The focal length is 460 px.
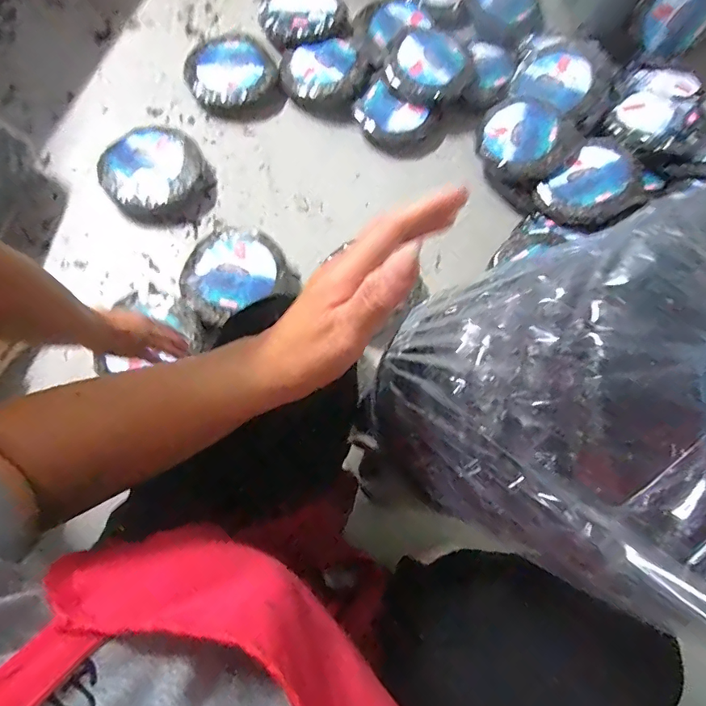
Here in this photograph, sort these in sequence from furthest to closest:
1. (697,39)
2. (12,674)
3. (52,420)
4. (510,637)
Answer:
(697,39), (510,637), (52,420), (12,674)

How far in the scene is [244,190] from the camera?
104.9 cm

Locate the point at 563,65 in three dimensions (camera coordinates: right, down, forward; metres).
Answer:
(0.479, -0.653, 1.044)

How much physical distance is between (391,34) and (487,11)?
0.331 meters

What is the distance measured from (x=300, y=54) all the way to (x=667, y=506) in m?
1.230

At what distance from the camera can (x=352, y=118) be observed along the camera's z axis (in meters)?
1.082

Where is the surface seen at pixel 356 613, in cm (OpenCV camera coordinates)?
(0.4, 28.3, 49.9)

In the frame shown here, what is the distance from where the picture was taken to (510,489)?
0.852ft

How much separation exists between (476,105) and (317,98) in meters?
0.384

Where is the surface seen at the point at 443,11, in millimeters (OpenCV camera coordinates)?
(237, -900, 1211)

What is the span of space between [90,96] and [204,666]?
126.8 centimetres

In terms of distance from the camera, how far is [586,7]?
1176 mm

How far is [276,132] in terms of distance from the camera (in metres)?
1.081

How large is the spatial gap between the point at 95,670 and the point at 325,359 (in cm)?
18.0

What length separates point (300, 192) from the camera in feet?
3.442

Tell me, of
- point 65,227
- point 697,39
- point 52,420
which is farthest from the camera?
point 697,39

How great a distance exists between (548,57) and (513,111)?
6.95 inches

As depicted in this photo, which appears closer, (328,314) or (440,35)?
(328,314)

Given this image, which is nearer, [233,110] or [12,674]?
[12,674]

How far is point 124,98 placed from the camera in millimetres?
1119

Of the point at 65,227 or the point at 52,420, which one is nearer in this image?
the point at 52,420

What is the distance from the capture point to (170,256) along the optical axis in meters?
0.978

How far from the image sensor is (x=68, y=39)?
1.235 m
